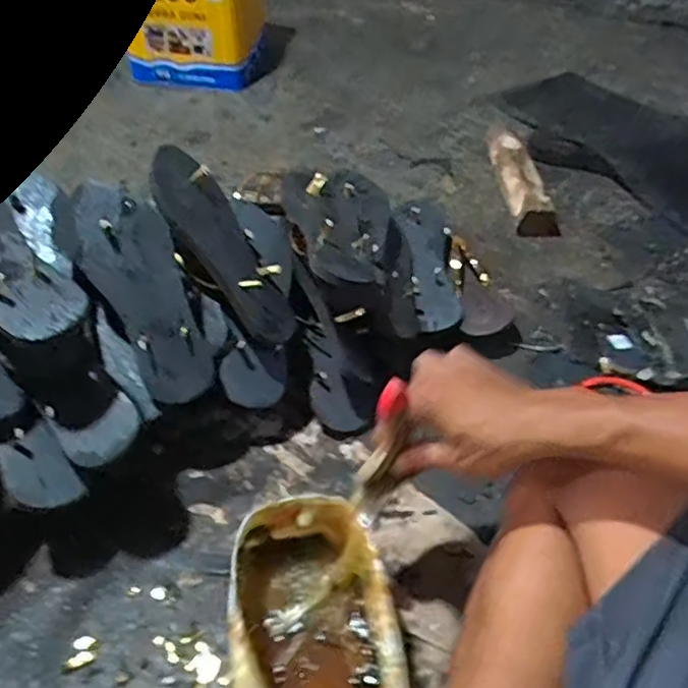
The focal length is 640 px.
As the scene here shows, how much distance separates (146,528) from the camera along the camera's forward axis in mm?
661

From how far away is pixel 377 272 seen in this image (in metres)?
0.733

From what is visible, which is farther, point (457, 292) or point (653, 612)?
point (457, 292)

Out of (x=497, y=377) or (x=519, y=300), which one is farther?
(x=519, y=300)

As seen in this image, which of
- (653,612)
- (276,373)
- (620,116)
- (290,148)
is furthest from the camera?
(620,116)

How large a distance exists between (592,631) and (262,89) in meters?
1.189

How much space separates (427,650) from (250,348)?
34.6 centimetres

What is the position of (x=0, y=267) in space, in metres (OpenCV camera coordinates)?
(-0.297, -0.067, 0.553)

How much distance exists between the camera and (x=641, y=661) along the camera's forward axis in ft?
1.367

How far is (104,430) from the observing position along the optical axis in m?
0.581

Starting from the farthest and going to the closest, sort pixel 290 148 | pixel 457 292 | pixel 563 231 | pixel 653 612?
pixel 290 148, pixel 563 231, pixel 457 292, pixel 653 612

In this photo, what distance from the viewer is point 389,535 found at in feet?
2.178

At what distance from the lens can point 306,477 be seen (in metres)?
0.711

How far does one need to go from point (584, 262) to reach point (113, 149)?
828 millimetres

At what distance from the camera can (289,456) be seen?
71.8cm

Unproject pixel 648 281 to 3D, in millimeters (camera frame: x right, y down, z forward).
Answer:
(447, -92, 937)

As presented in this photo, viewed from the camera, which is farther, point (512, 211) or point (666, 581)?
point (512, 211)

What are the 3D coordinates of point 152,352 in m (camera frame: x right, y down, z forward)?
(-0.190, 0.009, 0.632)

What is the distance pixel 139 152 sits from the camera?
1.168 meters

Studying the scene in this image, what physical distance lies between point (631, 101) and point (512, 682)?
120.8cm

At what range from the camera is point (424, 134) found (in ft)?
3.947

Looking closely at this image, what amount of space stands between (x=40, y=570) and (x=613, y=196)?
3.202 ft
